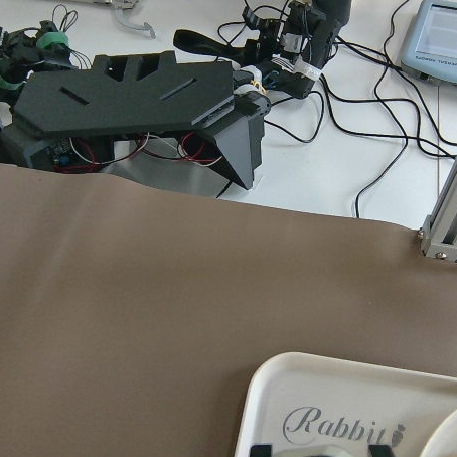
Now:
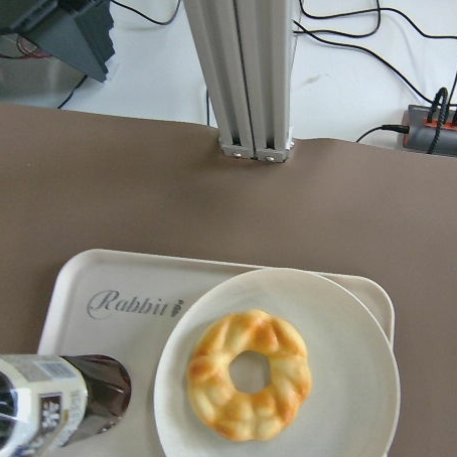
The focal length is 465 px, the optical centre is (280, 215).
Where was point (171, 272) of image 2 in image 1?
[384, 387]
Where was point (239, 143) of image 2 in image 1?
[450, 241]
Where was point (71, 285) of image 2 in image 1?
[261, 397]
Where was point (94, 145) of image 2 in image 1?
[275, 239]
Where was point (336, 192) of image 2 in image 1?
out of view
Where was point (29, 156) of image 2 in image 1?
[204, 247]
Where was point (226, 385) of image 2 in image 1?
out of view
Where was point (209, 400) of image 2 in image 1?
out of view
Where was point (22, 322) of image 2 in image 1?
[199, 443]
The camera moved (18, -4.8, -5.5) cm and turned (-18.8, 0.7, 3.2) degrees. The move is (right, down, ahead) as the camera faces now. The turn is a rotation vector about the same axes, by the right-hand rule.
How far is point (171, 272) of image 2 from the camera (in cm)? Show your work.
Match in image 1: (384, 387)
Lens distortion: small
Without the rotation = (384, 387) rotated by (18.8, -0.7, -3.2) degrees = (377, 222)
Shift in x = 377 − 171 = 206 px
Pixels from centre = 377 − 280 = 97 px
Depth = (focal length × move right − pixels from centre × move ahead) ÷ shift = (465 × 18 − 97 × (-5.5)) ÷ 206 = (8370 − (-533.5)) ÷ 206 = 8903.5 ÷ 206 = 43.2 cm
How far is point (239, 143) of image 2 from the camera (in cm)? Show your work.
Match in image 1: (450, 241)
Lens distortion: small
Without the rotation = (450, 241) rotated by (18.8, -0.7, -3.2) degrees = (447, 76)
Shift in x = 447 − 239 = 208 px
Pixels from centre = 447 − 280 = 167 px
Depth = (focal length × move right − pixels from centre × move ahead) ÷ shift = (465 × 18 − 167 × (-5.5)) ÷ 208 = (8370 − (-918.5)) ÷ 208 = 9288.5 ÷ 208 = 44.7 cm
